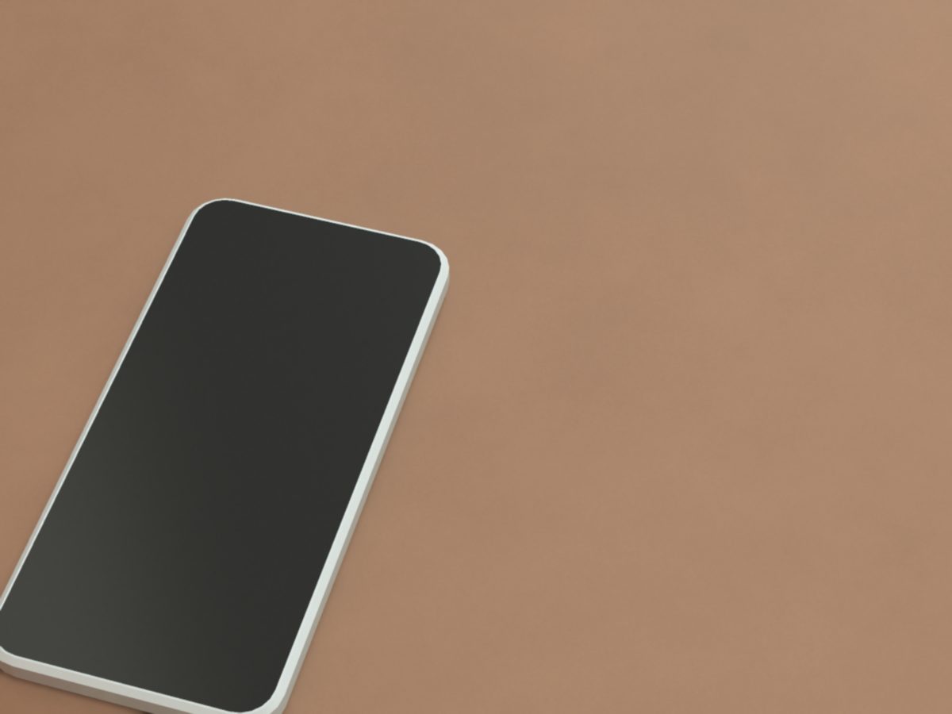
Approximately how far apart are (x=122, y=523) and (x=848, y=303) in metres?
0.196

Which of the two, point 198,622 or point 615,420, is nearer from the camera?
point 198,622

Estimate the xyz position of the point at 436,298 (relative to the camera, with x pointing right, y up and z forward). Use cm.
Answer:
(-1.0, 1.5, 58.1)

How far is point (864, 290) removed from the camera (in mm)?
591

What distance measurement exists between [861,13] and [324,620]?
0.833 ft

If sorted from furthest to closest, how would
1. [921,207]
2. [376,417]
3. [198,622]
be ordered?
[921,207] → [376,417] → [198,622]

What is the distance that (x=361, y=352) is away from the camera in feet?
1.864

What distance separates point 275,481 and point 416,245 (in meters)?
0.082

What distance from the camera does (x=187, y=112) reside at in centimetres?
63.1

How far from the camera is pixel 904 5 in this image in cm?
65.9

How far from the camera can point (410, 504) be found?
54.9 cm

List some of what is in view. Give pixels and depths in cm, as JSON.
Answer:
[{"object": "phone", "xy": [224, 465], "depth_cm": 54.7}]

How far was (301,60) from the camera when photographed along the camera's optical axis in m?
0.644

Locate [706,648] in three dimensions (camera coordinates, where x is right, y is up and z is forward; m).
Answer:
(0.054, -0.068, 0.525)

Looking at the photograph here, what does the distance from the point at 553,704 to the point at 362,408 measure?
9.1cm

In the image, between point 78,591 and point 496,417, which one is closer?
point 78,591

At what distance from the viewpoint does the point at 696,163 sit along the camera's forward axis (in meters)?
0.619

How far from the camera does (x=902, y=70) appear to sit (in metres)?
0.642
